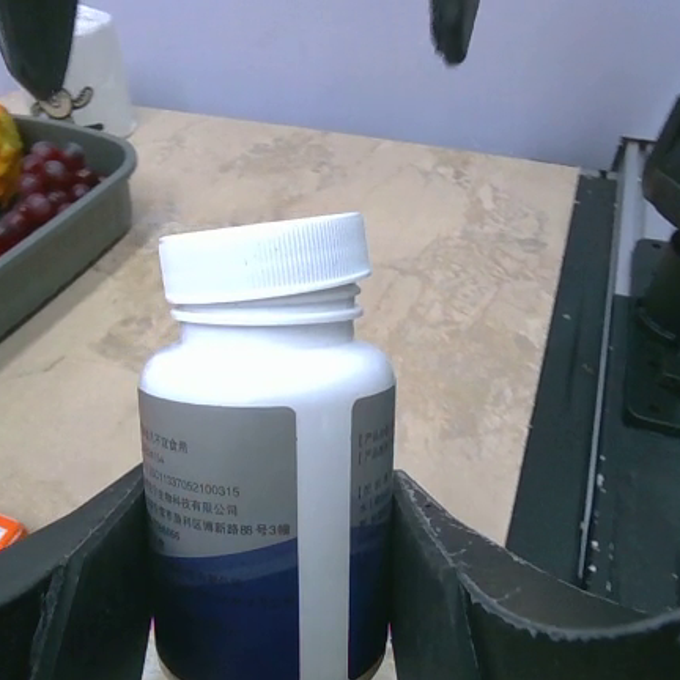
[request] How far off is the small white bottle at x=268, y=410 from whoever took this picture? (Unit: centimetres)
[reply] 10.0 centimeters.
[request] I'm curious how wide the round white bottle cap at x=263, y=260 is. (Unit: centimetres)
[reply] 1.2 centimeters.
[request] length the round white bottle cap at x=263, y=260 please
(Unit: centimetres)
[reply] 3.7 centimeters.
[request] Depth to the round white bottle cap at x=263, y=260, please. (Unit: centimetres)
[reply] 10.1 centimeters.
